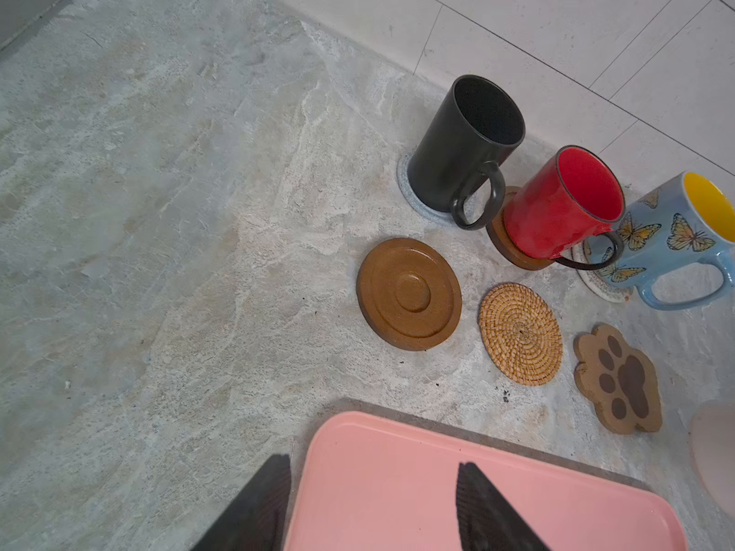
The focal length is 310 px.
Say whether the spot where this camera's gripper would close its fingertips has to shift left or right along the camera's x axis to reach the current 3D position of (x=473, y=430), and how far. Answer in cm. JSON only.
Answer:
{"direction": "right", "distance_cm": 9.8}

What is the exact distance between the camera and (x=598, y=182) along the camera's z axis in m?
0.345

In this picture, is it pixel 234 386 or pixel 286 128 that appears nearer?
pixel 234 386

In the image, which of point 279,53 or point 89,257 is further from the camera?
point 279,53

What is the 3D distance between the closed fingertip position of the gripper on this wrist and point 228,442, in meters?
0.175

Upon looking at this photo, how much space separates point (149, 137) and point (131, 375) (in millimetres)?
203

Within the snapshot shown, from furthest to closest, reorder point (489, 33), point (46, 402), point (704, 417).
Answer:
point (489, 33)
point (704, 417)
point (46, 402)

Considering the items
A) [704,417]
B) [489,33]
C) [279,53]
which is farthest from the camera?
[489,33]

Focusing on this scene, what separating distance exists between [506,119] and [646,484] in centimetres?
38.7

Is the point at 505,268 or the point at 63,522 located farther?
the point at 505,268

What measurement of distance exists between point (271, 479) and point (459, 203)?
0.320 meters

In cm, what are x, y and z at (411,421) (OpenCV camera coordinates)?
(3.9, 12.1, 26.7)

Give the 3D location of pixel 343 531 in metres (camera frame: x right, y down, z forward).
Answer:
(-0.018, 0.176, 0.219)

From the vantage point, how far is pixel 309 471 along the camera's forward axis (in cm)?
22.5

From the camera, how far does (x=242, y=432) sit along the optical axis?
22.7 centimetres

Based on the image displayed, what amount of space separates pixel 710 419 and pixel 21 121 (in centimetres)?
60.3

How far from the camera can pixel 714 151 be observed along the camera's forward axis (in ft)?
1.583

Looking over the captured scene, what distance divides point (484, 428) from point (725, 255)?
0.986 feet

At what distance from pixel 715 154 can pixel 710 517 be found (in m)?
0.486

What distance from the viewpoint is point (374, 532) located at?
0.224m

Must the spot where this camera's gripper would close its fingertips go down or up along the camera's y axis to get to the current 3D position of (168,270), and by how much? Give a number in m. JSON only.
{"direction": "up", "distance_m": 0.059}

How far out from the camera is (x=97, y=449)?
0.199 meters

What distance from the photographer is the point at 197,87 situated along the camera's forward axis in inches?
13.24

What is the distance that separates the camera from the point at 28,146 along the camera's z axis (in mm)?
263

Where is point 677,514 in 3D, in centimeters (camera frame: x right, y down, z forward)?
(33.0, 23.7, 31.0)

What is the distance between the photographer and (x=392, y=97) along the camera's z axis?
42.7 cm

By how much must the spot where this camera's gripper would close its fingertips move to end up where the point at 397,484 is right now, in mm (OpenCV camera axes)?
(23, 100, 147)
